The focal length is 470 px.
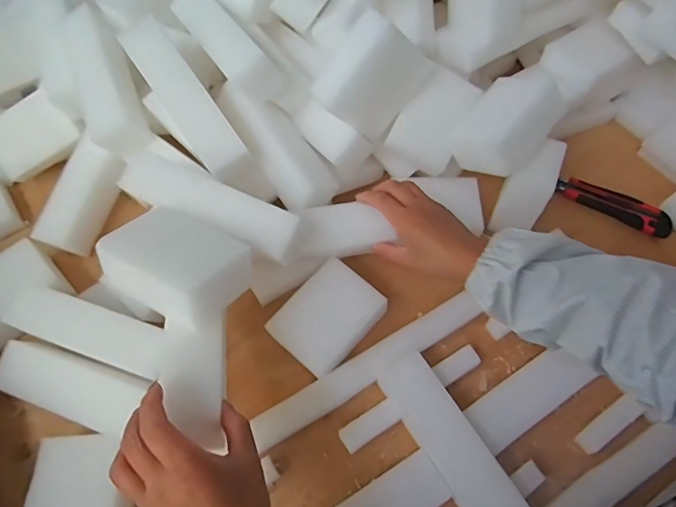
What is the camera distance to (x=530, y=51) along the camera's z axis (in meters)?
0.710

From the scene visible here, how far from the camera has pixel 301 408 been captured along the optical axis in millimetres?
527

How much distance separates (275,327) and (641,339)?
353 millimetres

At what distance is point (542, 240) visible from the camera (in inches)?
16.57

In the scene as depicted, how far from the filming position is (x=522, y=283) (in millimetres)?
418

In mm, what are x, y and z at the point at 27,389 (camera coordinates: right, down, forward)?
(-310, 136, 488)

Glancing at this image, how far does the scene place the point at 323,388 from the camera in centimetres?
53.7

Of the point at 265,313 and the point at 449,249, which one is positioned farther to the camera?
the point at 265,313

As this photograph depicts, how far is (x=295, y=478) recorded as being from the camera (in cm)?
49.0

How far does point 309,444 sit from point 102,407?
208 millimetres

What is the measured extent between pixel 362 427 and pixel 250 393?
0.133 m

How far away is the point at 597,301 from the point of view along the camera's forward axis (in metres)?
0.383

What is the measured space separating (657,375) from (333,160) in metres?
0.394

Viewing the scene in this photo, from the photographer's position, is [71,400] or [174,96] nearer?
[71,400]

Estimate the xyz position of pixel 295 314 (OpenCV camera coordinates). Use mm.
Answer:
(-47, 69, 529)

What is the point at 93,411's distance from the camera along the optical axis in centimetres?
46.1

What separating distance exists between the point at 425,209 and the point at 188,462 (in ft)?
1.020

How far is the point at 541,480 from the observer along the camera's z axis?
44.5 centimetres

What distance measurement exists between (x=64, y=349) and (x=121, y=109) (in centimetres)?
28.5

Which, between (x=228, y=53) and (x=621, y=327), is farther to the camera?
(x=228, y=53)

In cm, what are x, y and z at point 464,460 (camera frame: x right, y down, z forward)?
(12.4, 20.2, 45.2)

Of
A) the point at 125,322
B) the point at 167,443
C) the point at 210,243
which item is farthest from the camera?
the point at 125,322

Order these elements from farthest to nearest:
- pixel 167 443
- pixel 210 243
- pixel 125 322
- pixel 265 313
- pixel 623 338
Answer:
pixel 265 313
pixel 125 322
pixel 210 243
pixel 623 338
pixel 167 443
